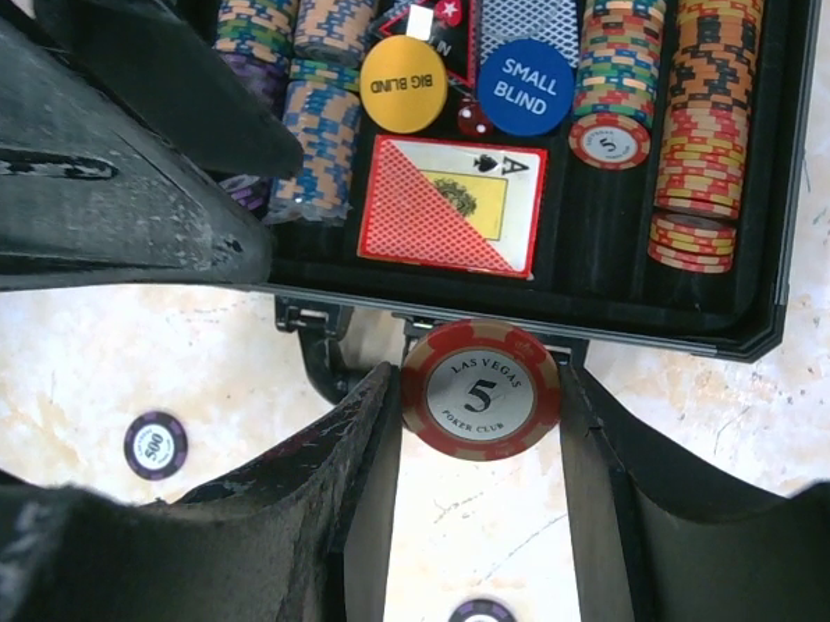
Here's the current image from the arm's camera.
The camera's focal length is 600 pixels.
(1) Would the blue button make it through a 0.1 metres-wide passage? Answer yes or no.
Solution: yes
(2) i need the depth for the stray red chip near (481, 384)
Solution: 0.145 metres
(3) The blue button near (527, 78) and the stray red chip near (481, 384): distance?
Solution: 0.202 metres
